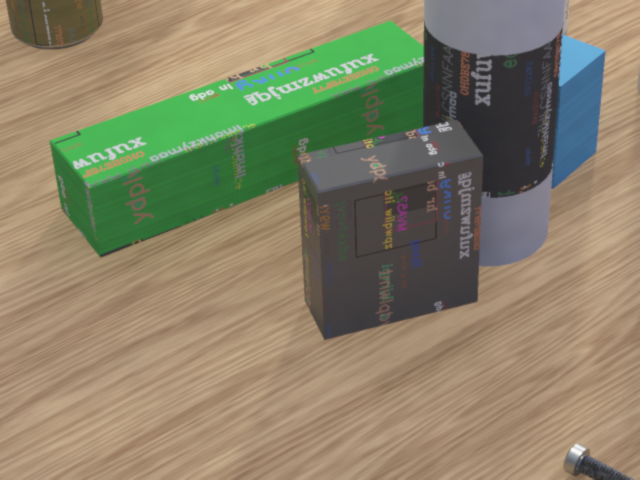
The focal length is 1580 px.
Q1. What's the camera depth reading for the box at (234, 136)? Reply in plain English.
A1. From the lens, the box at (234, 136) is about 749 millimetres away.

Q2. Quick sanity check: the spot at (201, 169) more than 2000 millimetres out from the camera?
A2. no

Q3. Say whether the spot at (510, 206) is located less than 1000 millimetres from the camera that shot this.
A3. yes

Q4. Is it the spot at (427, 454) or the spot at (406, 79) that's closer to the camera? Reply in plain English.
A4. In this photo, of the spot at (427, 454) and the spot at (406, 79), the one closer to the camera is the spot at (427, 454).

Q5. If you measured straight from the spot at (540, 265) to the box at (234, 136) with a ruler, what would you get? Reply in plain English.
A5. The Euclidean distance from the spot at (540, 265) to the box at (234, 136) measures 156 millimetres.

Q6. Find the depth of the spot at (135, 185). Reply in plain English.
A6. The spot at (135, 185) appears at a camera distance of 733 millimetres.

